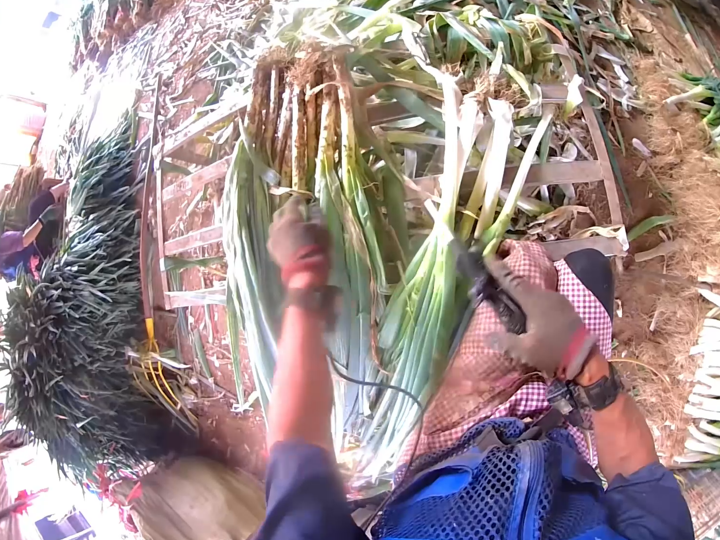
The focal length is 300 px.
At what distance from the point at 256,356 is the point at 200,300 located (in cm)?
25.4

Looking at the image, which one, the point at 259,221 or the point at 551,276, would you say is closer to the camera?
the point at 551,276

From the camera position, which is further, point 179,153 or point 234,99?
point 234,99

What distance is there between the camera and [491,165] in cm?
46.9

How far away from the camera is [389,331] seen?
522 mm

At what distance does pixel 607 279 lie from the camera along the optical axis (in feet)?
1.109

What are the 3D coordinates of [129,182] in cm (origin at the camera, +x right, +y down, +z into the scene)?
(-113.8, -44.6, 110.0)

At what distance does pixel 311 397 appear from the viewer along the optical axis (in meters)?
0.308

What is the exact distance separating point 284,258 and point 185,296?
0.480m

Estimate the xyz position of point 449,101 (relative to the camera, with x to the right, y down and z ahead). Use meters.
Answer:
(0.167, -0.313, 0.470)

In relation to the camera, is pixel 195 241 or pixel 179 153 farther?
pixel 179 153

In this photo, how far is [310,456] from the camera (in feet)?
0.819

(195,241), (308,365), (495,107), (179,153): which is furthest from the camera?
(179,153)

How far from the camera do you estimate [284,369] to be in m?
0.327

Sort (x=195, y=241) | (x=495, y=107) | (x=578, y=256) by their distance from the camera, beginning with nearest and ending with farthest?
(x=578, y=256)
(x=495, y=107)
(x=195, y=241)

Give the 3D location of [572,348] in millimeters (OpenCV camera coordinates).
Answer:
(230, 82, 251)

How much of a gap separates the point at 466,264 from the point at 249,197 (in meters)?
0.406

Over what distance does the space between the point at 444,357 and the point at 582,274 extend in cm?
26.1

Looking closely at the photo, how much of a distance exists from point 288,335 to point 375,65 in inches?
22.05

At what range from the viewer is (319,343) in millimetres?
349

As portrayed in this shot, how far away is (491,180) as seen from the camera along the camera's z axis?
466 millimetres

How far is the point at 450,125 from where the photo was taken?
1.547 feet

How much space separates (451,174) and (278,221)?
0.948 ft
